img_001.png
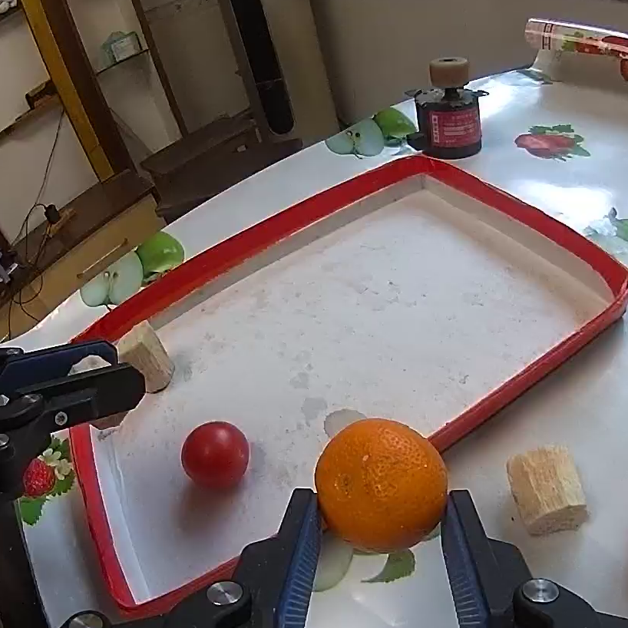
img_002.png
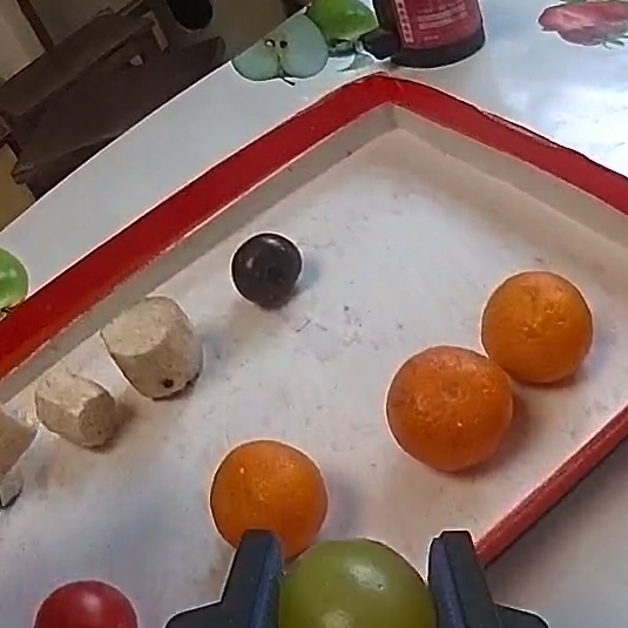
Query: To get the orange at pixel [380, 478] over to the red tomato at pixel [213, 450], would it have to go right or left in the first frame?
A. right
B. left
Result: B
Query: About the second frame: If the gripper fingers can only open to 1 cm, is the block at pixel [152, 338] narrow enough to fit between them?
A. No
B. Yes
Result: A
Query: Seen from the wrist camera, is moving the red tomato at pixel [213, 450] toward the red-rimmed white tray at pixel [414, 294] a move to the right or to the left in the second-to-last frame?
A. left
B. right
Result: B
